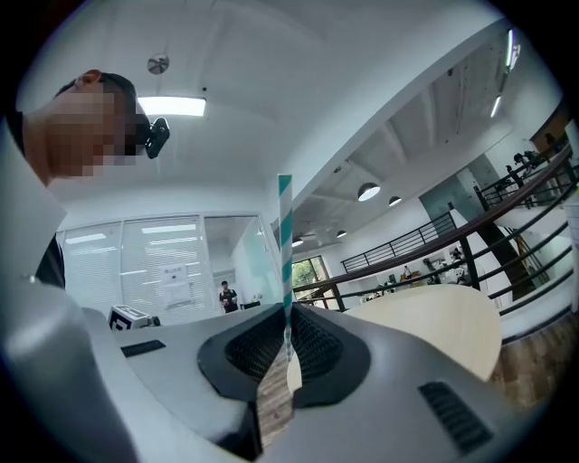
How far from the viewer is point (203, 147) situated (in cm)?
184.9

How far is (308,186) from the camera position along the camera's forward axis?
169.0cm

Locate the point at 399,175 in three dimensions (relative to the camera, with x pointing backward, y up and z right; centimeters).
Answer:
(-477.1, 252.3, 476.2)

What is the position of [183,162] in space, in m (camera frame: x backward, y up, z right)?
(-1.797, 1.205, -1.818)

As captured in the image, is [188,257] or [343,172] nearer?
[188,257]

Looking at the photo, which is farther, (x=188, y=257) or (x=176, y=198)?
(x=176, y=198)

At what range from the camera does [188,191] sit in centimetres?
171.6

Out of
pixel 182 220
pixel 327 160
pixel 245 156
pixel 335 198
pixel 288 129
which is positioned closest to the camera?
pixel 327 160

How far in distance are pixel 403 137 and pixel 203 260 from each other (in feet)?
19.70

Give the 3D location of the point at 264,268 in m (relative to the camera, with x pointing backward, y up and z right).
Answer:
(-2.218, -0.583, -0.435)

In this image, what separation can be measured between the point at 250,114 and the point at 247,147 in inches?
24.68

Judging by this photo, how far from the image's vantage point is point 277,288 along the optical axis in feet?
6.57

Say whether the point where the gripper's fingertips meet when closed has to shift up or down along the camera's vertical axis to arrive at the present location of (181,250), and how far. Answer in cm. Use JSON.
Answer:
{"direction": "down", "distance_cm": 16.0}

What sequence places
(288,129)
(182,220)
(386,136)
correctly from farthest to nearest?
(386,136)
(288,129)
(182,220)

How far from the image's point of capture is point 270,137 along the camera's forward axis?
2156 mm

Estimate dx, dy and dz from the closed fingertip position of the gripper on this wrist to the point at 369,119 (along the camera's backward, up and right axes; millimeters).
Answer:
(-812, 1086, 723)

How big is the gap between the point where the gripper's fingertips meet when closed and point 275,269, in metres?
1.98

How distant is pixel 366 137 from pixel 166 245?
2546 mm

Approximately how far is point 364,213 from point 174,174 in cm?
722.2

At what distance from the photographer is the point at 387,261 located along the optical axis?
1044 millimetres

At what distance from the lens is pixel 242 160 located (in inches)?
94.25

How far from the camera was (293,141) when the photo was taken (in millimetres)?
1816

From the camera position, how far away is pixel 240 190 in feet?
7.32

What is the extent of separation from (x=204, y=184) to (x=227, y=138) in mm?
868

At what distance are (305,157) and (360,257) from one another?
6.78 meters

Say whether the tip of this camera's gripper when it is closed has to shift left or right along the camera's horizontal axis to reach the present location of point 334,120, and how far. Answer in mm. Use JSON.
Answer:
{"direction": "right", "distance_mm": 494}

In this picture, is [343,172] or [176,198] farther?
[343,172]
